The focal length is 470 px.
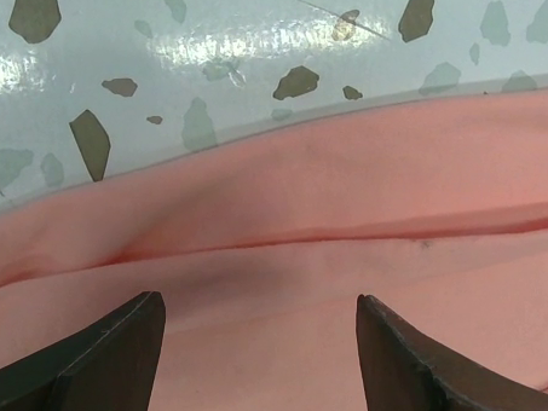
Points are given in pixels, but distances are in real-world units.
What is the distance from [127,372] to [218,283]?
0.268 ft

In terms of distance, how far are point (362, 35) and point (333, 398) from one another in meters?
0.164

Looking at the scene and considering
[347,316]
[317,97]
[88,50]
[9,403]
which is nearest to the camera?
[9,403]

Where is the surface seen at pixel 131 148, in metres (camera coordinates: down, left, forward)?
(-0.020, 0.051, 0.171)

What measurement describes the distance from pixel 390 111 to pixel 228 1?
7.8 cm

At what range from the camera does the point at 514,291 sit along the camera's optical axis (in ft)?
0.788

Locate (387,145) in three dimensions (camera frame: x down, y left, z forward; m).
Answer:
(-0.025, -0.048, 0.200)

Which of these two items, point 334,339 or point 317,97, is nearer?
point 317,97

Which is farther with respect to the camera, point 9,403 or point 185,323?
point 185,323

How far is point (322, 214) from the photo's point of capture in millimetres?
198

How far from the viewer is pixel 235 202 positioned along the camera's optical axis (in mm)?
187

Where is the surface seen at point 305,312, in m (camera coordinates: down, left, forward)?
(0.048, -0.014, 0.207)

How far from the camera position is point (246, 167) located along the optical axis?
7.28 inches

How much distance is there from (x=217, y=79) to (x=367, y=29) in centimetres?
6.3

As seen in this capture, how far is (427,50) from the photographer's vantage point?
0.196 meters

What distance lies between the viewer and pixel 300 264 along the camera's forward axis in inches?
7.90

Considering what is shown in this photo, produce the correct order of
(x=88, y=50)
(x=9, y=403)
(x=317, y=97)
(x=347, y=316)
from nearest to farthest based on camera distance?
(x=9, y=403) → (x=88, y=50) → (x=317, y=97) → (x=347, y=316)

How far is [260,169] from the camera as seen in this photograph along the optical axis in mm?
187

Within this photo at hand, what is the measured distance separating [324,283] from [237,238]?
1.79 inches

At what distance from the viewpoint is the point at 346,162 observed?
0.645 ft

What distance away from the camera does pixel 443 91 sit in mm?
202

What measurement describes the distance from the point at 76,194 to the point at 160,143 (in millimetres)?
35
